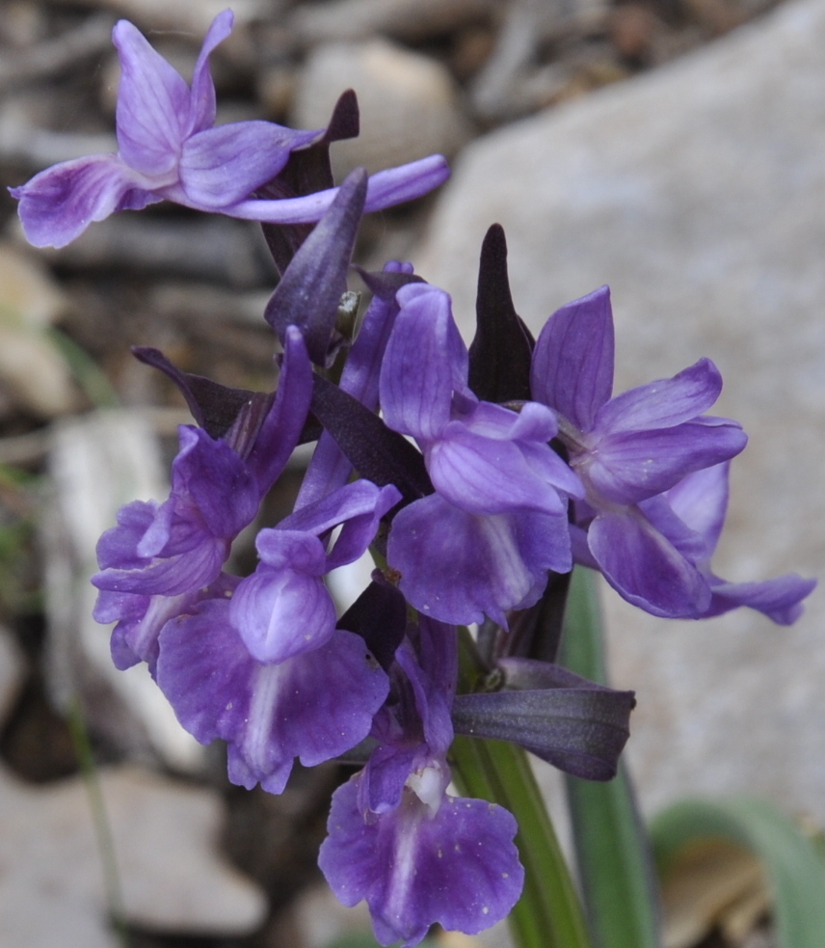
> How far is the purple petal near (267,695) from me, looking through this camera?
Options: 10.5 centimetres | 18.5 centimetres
10.5 centimetres
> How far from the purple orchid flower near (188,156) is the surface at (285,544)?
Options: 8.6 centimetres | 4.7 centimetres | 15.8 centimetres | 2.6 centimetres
2.6 centimetres
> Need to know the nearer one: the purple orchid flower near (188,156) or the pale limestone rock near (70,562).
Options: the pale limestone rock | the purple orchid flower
the purple orchid flower
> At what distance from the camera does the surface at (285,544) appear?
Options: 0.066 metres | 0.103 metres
0.103 metres
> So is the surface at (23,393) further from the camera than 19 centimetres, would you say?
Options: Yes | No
Yes
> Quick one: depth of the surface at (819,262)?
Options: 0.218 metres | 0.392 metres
0.218 metres
